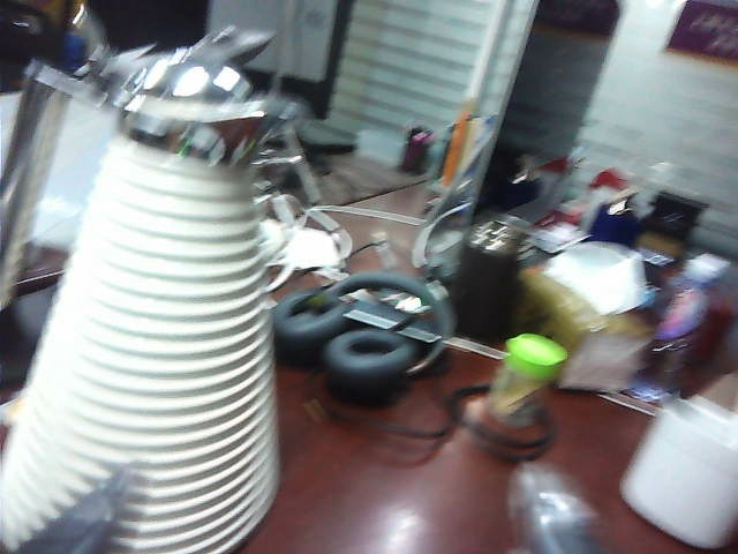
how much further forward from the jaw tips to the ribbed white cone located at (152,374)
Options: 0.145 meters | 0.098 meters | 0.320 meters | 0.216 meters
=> 0.145 meters
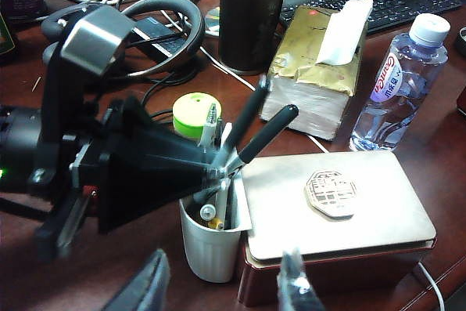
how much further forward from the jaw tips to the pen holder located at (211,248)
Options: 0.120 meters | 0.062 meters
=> 0.120 meters
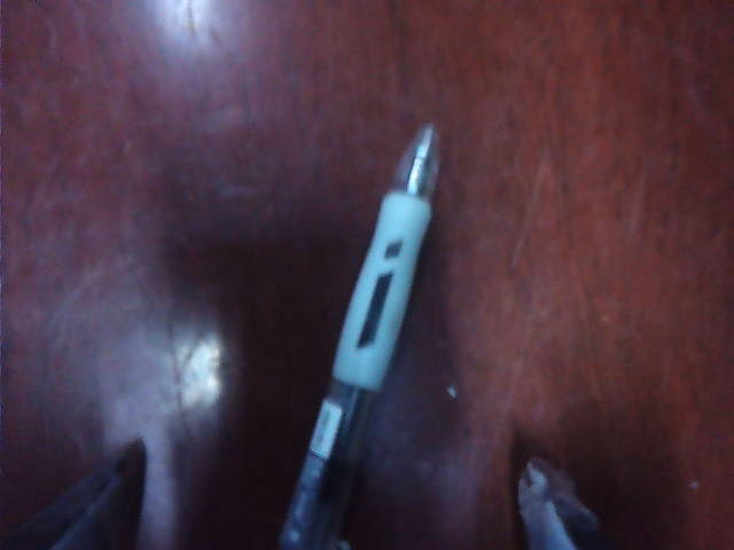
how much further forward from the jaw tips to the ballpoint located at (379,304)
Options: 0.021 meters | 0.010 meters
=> 0.021 meters
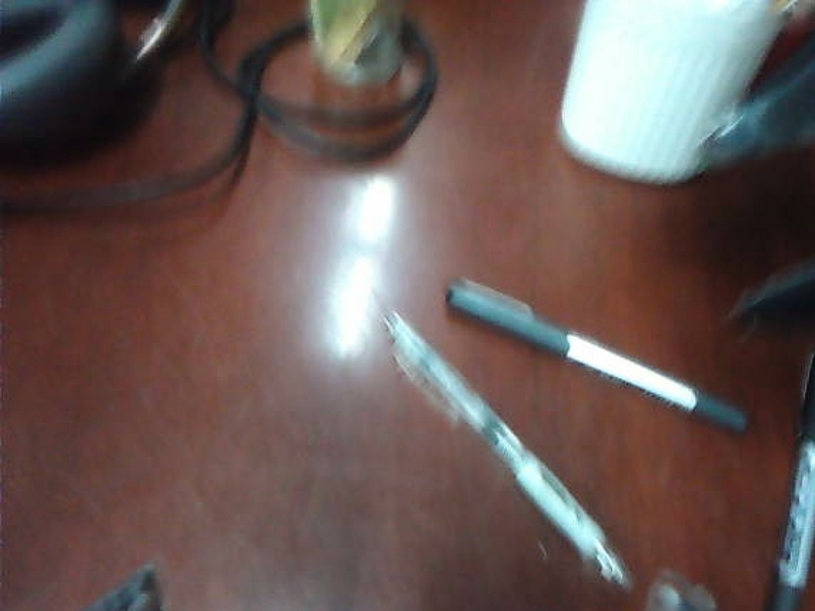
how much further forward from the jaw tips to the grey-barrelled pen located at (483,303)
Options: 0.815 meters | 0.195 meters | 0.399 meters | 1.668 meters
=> 0.195 meters
